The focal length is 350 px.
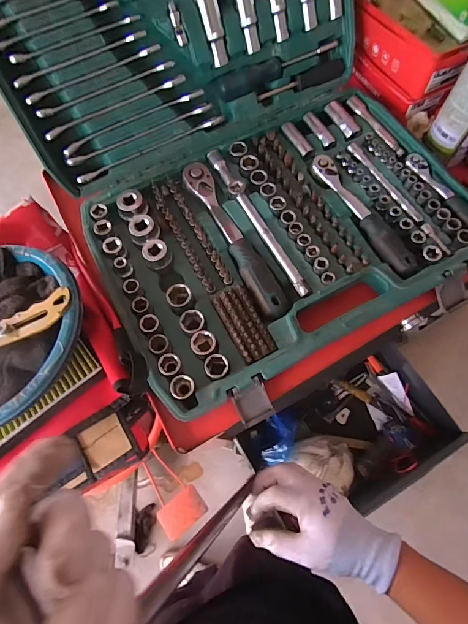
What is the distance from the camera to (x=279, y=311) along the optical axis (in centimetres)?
40.3

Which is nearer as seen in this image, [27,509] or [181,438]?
[27,509]

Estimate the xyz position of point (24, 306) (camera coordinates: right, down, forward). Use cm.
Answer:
(-22.5, -0.6, 37.4)

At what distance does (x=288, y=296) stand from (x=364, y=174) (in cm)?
20.9

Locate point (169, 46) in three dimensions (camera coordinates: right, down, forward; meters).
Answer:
(-0.079, -0.329, 0.433)

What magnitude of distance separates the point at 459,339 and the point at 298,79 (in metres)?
1.495

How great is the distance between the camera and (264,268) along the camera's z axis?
424 millimetres

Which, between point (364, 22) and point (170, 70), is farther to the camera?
point (364, 22)

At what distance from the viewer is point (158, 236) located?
459 mm

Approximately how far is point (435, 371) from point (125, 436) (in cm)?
158.2

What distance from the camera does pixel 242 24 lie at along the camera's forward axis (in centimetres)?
44.8

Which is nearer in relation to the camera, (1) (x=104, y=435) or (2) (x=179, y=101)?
(1) (x=104, y=435)

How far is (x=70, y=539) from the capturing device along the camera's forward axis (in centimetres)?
16.0

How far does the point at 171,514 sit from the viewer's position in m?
0.923

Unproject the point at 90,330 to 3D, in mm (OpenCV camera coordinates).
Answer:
(-170, 22, 412)

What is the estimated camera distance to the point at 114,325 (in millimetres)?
396

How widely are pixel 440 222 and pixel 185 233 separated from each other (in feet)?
1.081

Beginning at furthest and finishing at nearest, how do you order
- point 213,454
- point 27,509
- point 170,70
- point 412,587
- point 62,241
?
point 213,454 → point 62,241 → point 170,70 → point 412,587 → point 27,509

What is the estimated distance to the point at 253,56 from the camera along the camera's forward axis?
18.77 inches

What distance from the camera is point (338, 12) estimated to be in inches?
19.07

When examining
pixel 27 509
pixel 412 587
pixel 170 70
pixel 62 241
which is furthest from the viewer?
pixel 62 241

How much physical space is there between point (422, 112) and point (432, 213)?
0.195 meters

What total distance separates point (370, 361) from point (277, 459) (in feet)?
1.540
